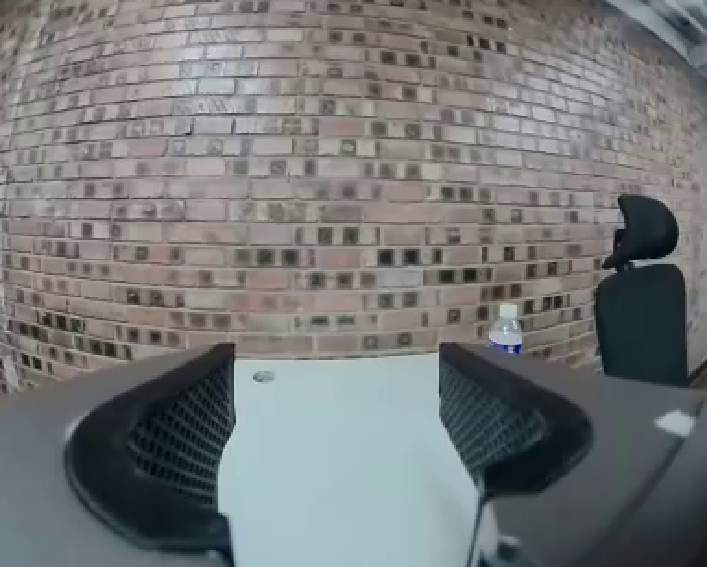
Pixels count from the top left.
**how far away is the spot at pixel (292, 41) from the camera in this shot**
582 millimetres

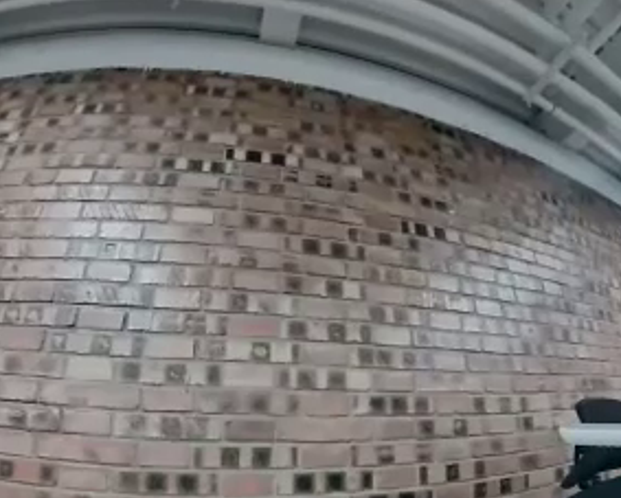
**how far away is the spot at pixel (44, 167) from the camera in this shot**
826 millimetres

